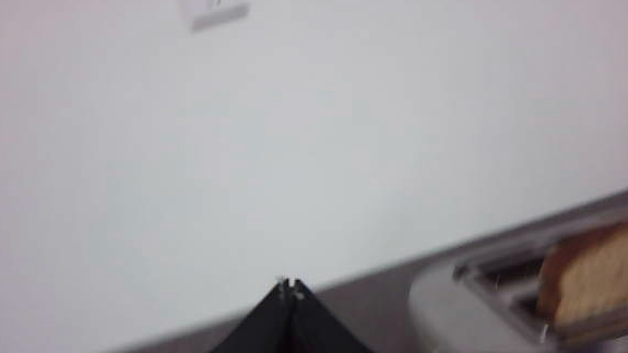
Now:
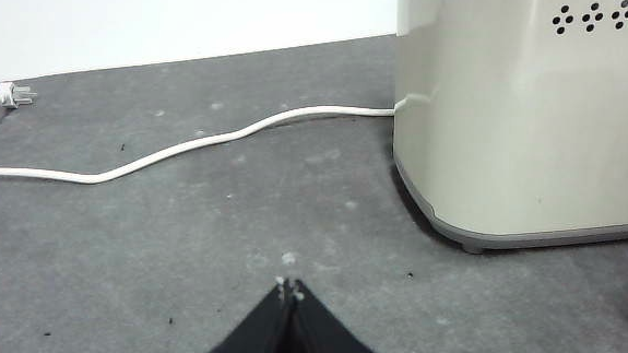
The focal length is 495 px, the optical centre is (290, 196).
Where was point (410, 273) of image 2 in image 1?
out of view
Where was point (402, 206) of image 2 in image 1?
out of view
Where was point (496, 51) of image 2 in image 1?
out of view
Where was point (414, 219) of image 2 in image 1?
out of view
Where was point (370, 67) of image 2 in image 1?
[394, 310]
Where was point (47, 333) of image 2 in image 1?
out of view
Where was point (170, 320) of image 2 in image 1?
out of view
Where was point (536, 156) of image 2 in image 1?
out of view
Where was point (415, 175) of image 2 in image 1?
out of view
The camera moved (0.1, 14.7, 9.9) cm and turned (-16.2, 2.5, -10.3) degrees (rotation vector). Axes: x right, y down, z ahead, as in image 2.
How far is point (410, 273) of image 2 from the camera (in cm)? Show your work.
In image 1: out of view, so can't triangulate
Depth by eye ≈ 30.8 cm
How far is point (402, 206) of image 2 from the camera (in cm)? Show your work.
In image 1: out of view, so can't triangulate
Depth by eye ≈ 37.1 cm
